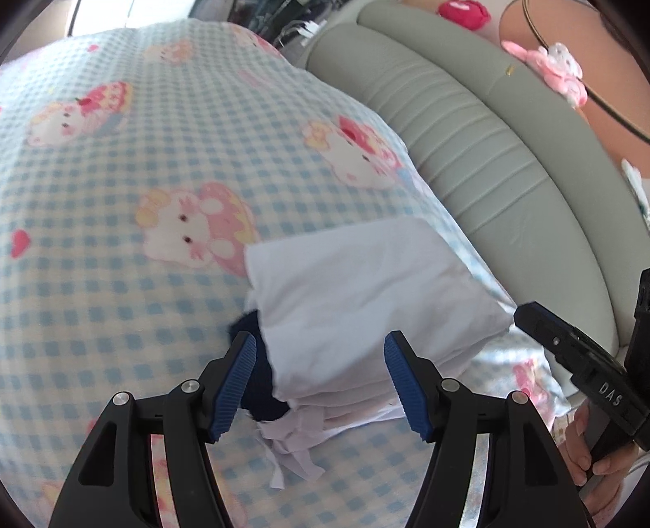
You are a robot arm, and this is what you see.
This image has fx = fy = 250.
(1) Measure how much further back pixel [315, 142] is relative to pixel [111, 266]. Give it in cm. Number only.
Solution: 19.0
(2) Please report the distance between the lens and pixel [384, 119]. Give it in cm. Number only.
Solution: 61.1
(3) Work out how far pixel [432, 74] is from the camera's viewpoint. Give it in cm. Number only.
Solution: 52.8
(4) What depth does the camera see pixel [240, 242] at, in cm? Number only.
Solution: 28.3
